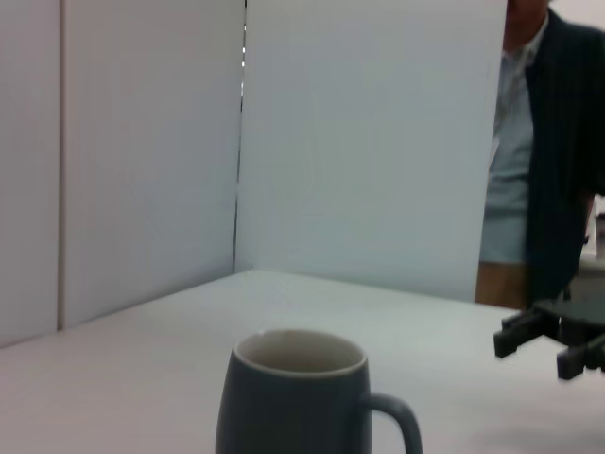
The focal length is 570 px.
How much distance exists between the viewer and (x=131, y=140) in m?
0.695

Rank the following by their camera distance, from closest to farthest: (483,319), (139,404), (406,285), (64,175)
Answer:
(139,404) → (64,175) → (483,319) → (406,285)

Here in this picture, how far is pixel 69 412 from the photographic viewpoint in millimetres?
441

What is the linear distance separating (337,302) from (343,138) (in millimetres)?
266

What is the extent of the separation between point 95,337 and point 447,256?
1.718 ft

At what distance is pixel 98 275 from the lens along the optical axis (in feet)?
2.190

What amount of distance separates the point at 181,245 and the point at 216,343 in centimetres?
24.9

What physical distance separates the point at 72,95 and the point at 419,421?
460mm

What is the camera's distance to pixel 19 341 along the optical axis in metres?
0.577

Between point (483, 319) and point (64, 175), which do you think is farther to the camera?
point (483, 319)

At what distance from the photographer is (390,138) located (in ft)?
2.910

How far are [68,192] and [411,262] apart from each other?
0.520m

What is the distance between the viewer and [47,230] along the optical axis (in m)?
0.589

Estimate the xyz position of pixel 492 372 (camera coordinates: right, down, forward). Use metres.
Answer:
(0.194, 0.142, 0.576)

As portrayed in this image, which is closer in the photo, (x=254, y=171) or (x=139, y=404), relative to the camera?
(x=139, y=404)

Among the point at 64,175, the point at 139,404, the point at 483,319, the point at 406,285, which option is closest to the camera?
the point at 139,404

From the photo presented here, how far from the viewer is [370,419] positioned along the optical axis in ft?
1.063

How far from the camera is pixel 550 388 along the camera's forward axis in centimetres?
54.5

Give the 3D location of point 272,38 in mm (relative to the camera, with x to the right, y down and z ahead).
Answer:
(-38, -307, 929)

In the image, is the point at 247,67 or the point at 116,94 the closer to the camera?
the point at 116,94

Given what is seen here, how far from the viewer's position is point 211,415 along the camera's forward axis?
0.447 m

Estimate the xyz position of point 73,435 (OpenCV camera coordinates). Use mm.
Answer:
(-156, 144, 406)

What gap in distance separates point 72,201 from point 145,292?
18.3 cm
